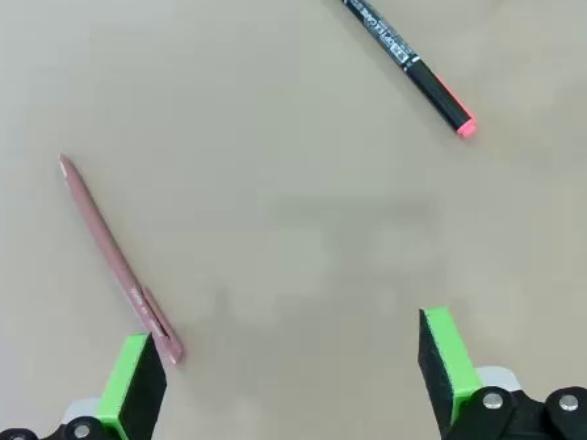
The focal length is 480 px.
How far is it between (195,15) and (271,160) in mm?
106

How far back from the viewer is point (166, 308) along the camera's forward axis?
0.263m

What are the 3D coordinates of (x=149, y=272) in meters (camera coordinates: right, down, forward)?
(-0.083, 0.031, 0.265)

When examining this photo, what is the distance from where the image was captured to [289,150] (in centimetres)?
25.8

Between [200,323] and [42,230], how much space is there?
12.1 cm

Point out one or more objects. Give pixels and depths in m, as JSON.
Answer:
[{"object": "pinkish-red pen", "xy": [118, 260], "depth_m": 0.266}]

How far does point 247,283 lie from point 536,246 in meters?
0.159

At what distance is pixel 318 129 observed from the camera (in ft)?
0.841

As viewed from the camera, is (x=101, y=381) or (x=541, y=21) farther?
(x=101, y=381)

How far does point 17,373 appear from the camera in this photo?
0.902 ft

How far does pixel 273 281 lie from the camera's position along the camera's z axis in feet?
0.837

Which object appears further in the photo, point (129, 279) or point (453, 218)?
point (129, 279)

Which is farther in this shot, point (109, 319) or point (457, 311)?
point (109, 319)

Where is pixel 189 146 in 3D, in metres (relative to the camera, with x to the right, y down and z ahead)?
(-0.059, -0.042, 0.266)

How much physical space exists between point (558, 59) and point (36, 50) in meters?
0.341

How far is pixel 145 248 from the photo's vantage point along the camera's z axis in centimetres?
26.6

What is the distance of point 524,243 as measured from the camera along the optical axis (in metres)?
0.238

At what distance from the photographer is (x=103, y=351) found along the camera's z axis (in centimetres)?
26.7
